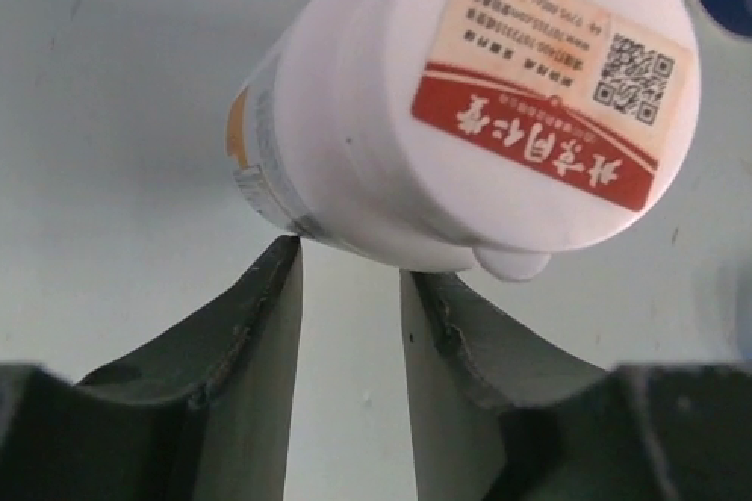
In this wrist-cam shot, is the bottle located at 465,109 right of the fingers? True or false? true
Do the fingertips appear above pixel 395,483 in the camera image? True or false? true
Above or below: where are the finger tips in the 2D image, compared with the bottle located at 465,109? below
